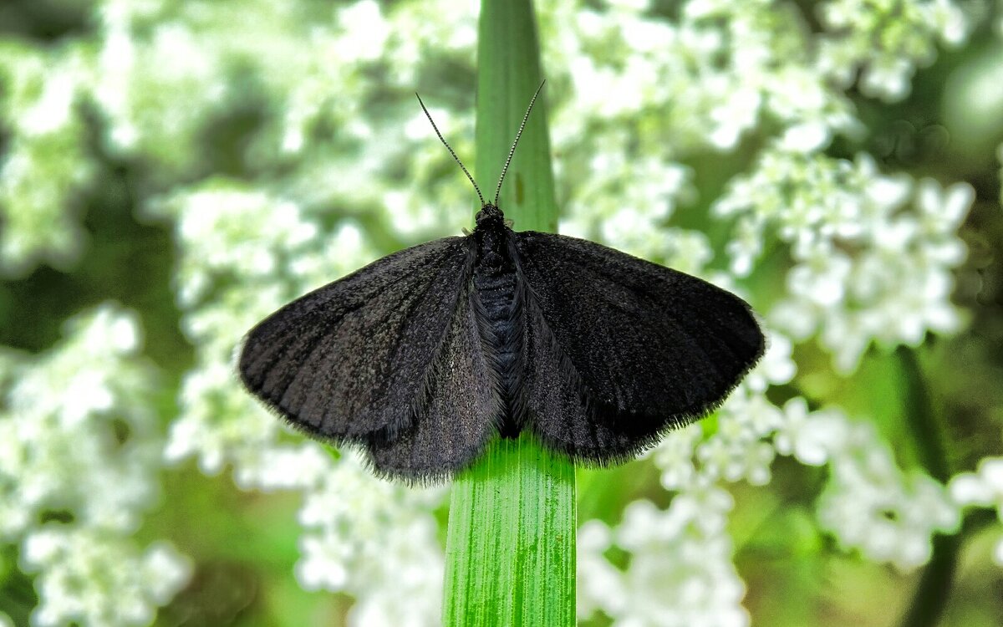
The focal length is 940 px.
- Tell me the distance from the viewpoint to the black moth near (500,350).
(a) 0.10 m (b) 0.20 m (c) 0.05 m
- c
